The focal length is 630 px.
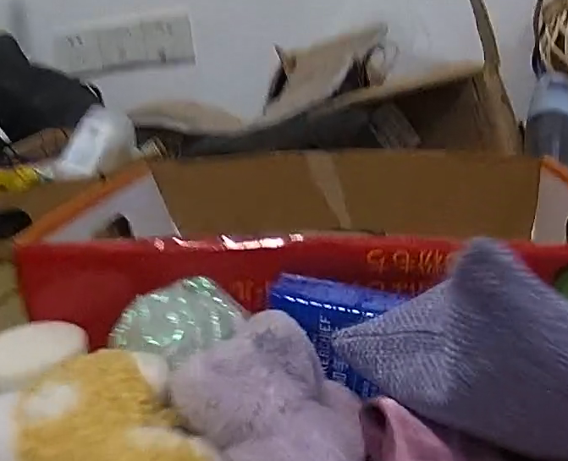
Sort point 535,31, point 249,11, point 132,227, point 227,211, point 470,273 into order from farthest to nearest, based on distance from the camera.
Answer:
1. point 249,11
2. point 535,31
3. point 227,211
4. point 132,227
5. point 470,273

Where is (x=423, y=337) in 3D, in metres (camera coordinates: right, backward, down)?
(0.036, -0.157, 0.026)

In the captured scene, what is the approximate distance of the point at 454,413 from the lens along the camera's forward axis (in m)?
0.153

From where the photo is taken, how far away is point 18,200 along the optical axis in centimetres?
50.5

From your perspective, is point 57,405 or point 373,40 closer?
point 57,405

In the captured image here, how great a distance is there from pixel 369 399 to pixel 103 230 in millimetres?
272

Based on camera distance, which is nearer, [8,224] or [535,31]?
[8,224]

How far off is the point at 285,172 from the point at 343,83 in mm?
233

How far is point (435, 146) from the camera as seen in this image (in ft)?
2.187

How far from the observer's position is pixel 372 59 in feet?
2.594

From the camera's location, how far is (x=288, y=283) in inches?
10.45

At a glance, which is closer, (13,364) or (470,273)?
(470,273)

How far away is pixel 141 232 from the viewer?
0.452 metres

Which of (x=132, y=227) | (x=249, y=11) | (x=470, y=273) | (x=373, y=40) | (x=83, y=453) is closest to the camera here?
(x=470, y=273)

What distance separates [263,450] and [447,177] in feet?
1.183

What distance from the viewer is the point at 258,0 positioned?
1.021 metres

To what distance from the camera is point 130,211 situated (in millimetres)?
444

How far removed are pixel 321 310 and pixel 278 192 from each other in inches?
10.19

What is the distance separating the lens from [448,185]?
0.479m

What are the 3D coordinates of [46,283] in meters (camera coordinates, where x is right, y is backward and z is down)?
(-0.120, -0.305, 0.025)

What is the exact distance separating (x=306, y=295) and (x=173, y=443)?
0.109 metres

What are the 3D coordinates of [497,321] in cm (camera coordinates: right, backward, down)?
(4.7, -13.3, 1.8)

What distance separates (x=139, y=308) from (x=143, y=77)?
89.5 cm
